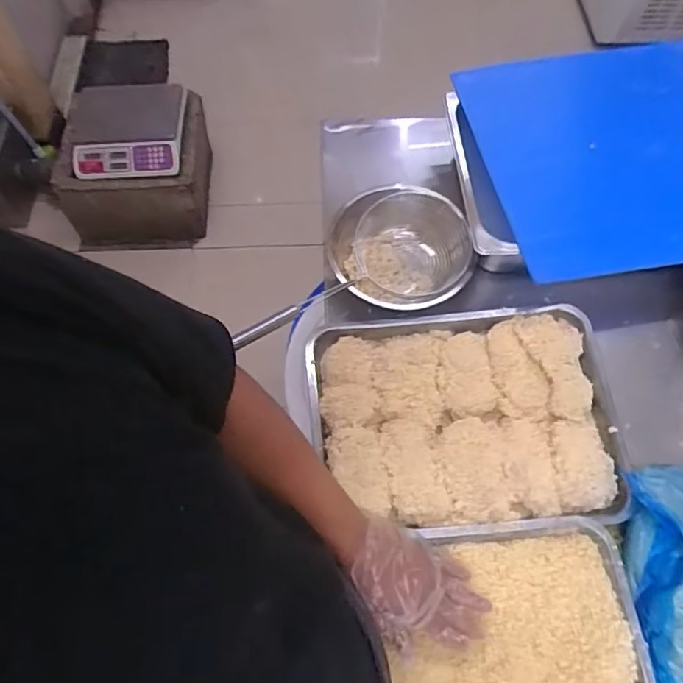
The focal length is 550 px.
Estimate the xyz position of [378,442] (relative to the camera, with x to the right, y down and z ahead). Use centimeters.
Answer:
(4.5, 12.3, 66.3)

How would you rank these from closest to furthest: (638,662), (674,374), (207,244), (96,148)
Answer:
(638,662)
(674,374)
(96,148)
(207,244)

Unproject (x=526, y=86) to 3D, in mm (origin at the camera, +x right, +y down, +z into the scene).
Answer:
(294, -405, 867)

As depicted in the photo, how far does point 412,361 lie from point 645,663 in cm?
41.4

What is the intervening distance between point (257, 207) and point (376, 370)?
1.34 m

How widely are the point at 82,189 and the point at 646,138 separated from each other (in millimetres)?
1534

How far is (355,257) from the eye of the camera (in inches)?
32.86

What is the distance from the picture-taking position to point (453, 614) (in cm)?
58.9

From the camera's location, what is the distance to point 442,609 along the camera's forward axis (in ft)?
1.92

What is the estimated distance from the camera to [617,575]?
2.044 feet

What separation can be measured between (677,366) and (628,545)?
29.6 cm

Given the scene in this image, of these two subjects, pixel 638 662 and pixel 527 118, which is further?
pixel 527 118

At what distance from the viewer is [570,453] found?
67.1 cm

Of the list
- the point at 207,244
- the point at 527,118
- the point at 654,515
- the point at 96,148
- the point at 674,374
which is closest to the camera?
the point at 654,515

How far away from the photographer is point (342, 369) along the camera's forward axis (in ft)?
2.35

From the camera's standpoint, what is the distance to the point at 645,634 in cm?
59.5

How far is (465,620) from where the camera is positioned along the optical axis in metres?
0.59

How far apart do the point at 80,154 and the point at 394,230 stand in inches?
49.21

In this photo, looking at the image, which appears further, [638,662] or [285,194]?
[285,194]

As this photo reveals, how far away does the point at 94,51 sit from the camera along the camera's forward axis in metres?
2.37

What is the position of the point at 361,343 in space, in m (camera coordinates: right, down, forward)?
(0.027, 0.003, 0.743)

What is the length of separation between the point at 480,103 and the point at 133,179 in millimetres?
1173

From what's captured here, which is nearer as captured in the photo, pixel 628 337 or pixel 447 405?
pixel 447 405
